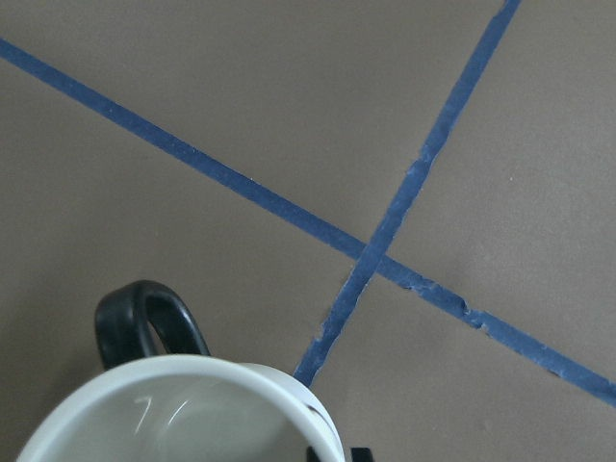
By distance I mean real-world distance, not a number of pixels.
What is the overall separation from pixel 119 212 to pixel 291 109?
0.105 metres

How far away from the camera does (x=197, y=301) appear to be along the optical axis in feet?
0.711

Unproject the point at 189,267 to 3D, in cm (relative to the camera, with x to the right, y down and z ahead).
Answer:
(-5.9, 1.7, 22.1)

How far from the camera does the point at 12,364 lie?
0.692ft

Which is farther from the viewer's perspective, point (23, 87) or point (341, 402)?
point (23, 87)

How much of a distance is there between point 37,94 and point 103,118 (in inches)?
1.67

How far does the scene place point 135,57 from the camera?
25.3 centimetres

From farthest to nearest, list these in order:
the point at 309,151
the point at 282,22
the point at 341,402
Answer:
the point at 282,22 → the point at 309,151 → the point at 341,402

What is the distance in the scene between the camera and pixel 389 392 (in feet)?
0.669

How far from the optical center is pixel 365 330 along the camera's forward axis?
211 mm

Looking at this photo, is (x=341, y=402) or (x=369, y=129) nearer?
(x=341, y=402)

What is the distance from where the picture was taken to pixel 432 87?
0.800 feet

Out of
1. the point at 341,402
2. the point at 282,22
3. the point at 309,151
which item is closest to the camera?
the point at 341,402

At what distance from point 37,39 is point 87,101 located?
54 millimetres

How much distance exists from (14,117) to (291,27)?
162mm

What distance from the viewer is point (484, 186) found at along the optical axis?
0.228 m

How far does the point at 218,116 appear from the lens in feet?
0.795

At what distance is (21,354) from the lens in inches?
8.35

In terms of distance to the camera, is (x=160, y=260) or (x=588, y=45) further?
(x=588, y=45)

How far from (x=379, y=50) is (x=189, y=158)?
0.122 m

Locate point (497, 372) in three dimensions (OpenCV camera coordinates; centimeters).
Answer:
(8.7, 6.4, 20.5)

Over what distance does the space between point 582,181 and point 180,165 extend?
20.8 centimetres

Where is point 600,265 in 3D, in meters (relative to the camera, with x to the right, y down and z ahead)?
(0.142, 0.016, 0.217)
